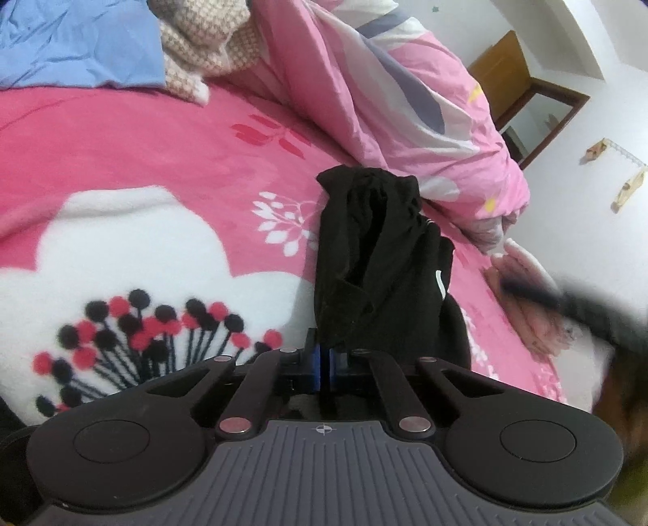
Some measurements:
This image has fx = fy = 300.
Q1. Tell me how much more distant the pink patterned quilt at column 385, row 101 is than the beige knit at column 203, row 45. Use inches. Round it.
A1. Approx. 7 in.

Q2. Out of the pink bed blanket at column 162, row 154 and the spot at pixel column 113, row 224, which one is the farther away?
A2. The pink bed blanket at column 162, row 154.

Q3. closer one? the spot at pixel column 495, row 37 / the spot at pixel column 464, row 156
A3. The spot at pixel column 464, row 156.

